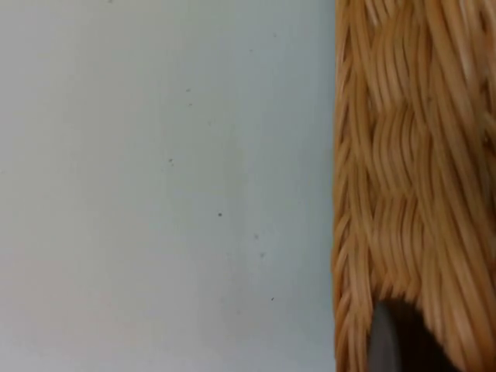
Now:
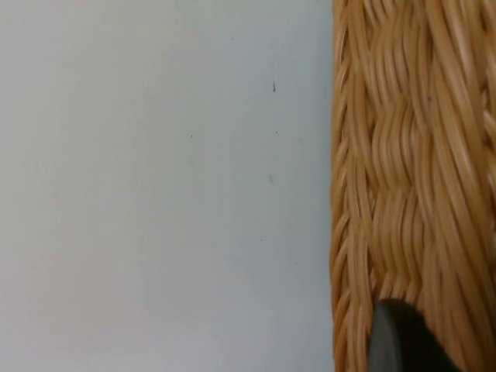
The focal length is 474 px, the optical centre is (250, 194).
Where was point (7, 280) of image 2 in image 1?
out of view
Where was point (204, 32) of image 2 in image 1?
out of view
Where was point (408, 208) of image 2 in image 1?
moved
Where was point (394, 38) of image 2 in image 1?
moved
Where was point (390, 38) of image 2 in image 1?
moved
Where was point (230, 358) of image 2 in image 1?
out of view
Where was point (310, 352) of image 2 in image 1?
out of view
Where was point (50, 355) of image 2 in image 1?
out of view
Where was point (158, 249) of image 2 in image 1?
out of view
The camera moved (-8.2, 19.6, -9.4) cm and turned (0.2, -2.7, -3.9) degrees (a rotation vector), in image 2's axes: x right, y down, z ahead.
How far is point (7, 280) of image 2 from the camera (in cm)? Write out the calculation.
Match in image 1: out of view, so can't triangulate
Depth ≈ 21.7 cm
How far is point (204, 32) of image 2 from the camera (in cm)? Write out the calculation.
Match in image 1: out of view, so can't triangulate
Depth ≈ 28.1 cm
